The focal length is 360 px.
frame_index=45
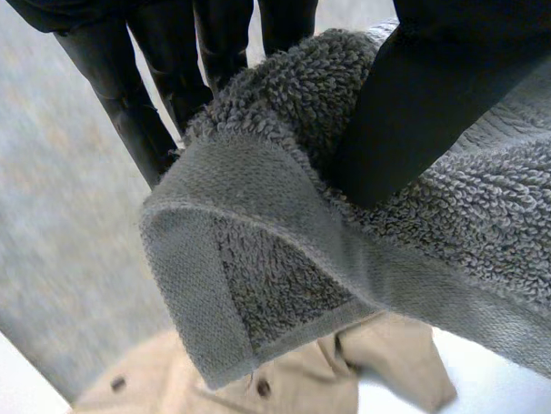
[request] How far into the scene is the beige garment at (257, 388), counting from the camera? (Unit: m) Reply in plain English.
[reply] It's about 0.348 meters away.
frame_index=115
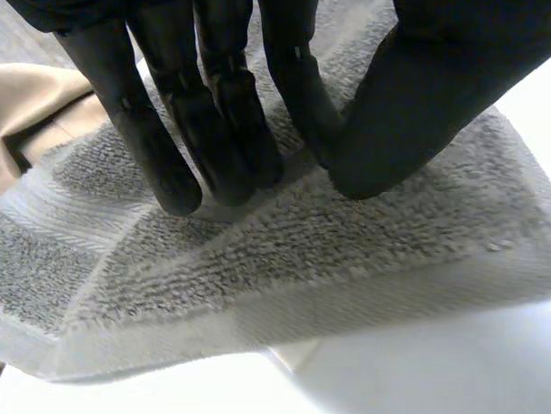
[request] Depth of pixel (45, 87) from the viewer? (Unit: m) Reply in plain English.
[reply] It's about 0.261 meters away.
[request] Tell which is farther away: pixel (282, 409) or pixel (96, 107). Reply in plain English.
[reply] My answer is pixel (96, 107).
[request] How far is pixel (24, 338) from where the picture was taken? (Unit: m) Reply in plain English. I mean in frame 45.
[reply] The camera is 0.643 meters from pixel (24, 338).
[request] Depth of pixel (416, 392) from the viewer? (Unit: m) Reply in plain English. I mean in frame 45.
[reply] Close to 0.310 meters.
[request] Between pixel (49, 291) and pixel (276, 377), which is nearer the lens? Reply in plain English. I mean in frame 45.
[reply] Pixel (276, 377), I think.
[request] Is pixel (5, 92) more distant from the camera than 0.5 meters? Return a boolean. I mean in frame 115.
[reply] False
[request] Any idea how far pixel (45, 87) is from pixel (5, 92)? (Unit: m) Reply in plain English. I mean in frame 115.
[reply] I'd say 0.039 meters.
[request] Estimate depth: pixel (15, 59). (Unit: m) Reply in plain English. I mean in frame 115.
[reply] The camera is 0.569 meters from pixel (15, 59).
